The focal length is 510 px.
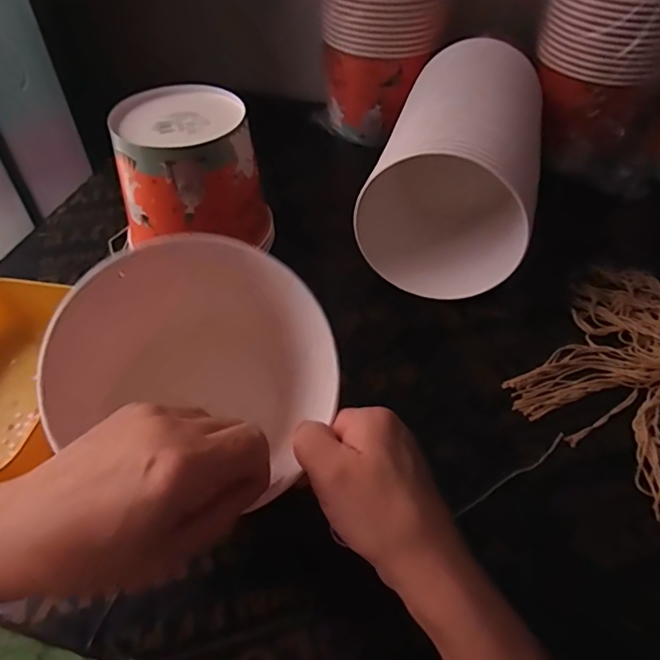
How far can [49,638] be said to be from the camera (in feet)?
1.095

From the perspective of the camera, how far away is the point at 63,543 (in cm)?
19.9

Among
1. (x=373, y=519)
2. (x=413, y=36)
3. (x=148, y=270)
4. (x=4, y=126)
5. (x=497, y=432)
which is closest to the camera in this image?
(x=373, y=519)

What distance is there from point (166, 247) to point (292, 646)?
0.877ft

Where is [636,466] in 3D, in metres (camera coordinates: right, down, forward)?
(0.250, 0.111, 0.413)

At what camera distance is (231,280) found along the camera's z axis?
1.142 ft

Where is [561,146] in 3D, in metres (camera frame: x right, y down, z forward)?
(0.295, -0.233, 0.643)

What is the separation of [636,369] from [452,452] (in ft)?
0.679

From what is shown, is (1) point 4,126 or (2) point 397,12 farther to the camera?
(1) point 4,126

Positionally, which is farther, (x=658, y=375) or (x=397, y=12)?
(x=397, y=12)

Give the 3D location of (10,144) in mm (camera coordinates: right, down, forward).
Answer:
(-484, -281, 769)

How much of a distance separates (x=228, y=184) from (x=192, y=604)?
36.8cm

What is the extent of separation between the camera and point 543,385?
1.529ft

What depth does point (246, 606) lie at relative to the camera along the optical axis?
0.345m

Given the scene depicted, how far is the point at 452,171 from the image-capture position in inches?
21.28

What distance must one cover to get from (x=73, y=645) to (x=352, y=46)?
26.86 inches

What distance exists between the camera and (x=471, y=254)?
0.581 metres

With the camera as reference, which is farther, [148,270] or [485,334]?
[485,334]

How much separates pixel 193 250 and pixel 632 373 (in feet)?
1.343

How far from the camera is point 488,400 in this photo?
1.489 feet

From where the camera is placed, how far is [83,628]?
1.101ft

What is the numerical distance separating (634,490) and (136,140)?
1.720ft

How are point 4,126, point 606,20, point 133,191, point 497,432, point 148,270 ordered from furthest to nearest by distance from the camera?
point 4,126
point 606,20
point 133,191
point 497,432
point 148,270
